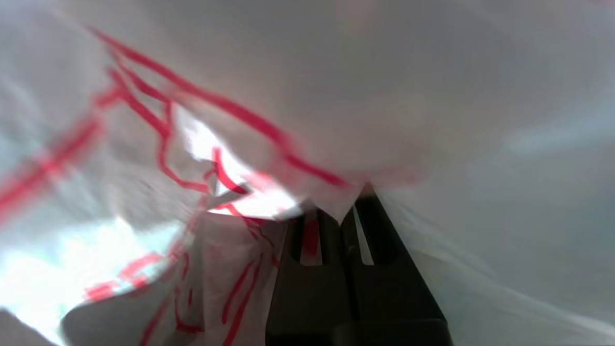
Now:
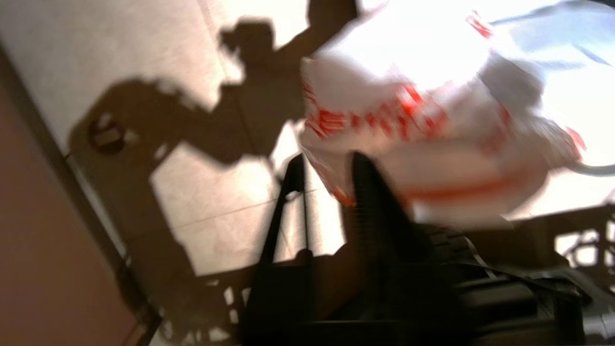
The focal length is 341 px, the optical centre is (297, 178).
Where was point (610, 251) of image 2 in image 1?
out of view
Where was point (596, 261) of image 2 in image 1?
out of view
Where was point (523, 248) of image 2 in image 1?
out of view
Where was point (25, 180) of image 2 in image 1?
out of view
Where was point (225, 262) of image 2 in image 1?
out of view
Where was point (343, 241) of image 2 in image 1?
out of view
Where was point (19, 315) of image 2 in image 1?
out of view
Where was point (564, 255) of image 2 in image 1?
out of view
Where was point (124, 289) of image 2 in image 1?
out of view
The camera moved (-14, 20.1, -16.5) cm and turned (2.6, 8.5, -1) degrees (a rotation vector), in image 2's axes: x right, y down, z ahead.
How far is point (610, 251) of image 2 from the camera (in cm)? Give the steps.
Match in image 1: out of view, so can't triangulate
Estimated depth ≈ 57.1 cm
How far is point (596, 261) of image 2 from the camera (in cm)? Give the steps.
Match in image 1: out of view, so can't triangulate
Estimated depth ≈ 57.7 cm
